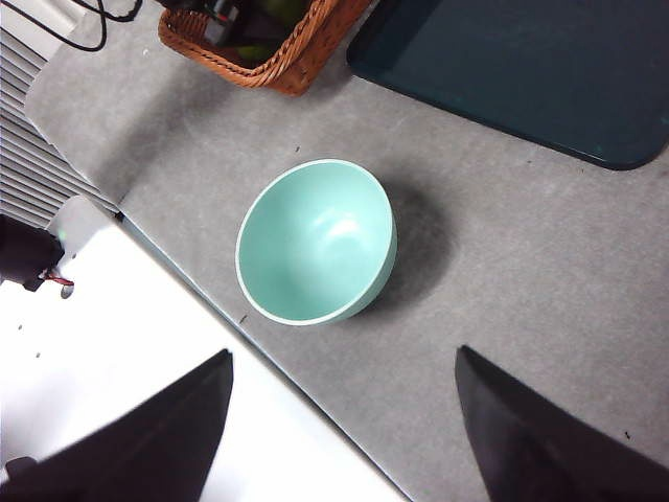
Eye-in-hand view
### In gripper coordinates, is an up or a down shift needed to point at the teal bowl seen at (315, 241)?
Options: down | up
down

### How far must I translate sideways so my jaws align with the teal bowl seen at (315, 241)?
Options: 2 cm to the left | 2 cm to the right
2 cm to the left

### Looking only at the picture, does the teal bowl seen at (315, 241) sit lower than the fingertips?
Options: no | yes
no

